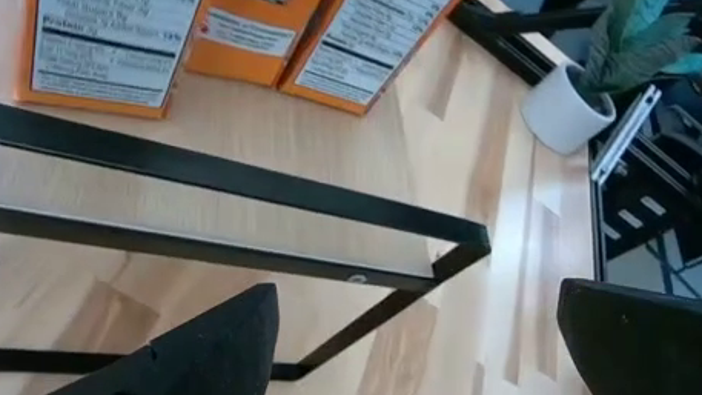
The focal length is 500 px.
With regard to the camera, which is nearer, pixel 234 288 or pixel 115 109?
pixel 115 109

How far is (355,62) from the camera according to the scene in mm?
208

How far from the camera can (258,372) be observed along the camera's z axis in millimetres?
94

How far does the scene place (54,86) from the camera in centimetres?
15.6

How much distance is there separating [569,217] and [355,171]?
0.475 metres

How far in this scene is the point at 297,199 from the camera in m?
0.150

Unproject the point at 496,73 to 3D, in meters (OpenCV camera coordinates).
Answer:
(0.211, -0.179, 0.715)

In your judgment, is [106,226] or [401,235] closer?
[106,226]

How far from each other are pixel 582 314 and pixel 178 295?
27.6 cm

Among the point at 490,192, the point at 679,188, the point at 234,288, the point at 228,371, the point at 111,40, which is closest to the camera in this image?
the point at 228,371

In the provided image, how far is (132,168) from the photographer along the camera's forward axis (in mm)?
128

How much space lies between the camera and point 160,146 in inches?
5.28

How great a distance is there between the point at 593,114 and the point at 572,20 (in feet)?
0.442

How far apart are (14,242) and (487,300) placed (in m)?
0.370

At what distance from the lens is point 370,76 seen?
8.50 inches

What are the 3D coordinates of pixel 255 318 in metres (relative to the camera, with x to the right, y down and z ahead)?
(-0.018, 0.023, 0.093)

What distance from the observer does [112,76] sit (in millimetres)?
158

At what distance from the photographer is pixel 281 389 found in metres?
0.319

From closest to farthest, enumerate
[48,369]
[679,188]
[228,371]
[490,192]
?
[228,371], [48,369], [490,192], [679,188]

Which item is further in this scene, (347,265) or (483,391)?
(483,391)

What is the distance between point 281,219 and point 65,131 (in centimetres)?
8.1

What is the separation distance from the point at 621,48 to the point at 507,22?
0.585ft

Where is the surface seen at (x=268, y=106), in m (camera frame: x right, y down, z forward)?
(-0.035, -0.038, 0.212)
